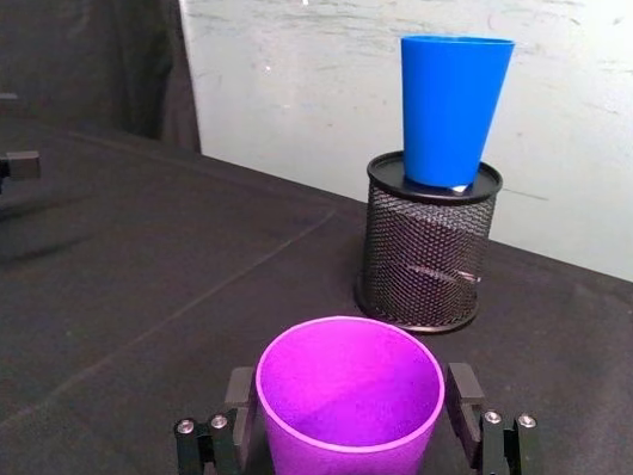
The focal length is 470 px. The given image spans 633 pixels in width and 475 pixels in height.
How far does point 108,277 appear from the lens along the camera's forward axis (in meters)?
0.358

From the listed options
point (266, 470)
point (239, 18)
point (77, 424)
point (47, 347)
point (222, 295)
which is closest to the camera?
point (266, 470)

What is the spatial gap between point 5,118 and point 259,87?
1.424ft

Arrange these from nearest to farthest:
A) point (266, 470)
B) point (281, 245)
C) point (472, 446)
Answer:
1. point (472, 446)
2. point (266, 470)
3. point (281, 245)

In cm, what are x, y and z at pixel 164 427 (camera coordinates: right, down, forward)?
(-7.7, 9.6, 23.8)

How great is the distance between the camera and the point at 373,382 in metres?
0.170

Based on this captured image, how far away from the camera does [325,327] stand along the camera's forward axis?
0.539ft

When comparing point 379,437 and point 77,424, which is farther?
point 77,424

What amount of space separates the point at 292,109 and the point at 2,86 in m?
0.467

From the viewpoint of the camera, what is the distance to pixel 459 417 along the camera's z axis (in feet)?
0.485

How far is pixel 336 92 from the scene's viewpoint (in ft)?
2.611

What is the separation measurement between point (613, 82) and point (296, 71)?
0.490 meters

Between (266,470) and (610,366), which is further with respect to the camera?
(610,366)

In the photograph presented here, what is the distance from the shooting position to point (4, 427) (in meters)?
0.235

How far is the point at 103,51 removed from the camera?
32.41 inches

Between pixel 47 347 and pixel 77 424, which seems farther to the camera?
pixel 47 347

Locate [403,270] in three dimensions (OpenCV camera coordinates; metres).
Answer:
(0.054, 0.021, 0.296)

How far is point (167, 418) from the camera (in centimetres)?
24.3

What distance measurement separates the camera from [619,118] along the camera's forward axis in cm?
56.0

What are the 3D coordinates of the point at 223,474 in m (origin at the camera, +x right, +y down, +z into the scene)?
(-0.024, 0.062, 0.123)

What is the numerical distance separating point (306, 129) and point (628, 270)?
0.555 m

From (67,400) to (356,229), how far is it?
10.82 inches

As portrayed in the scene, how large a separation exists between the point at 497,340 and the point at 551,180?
0.413m
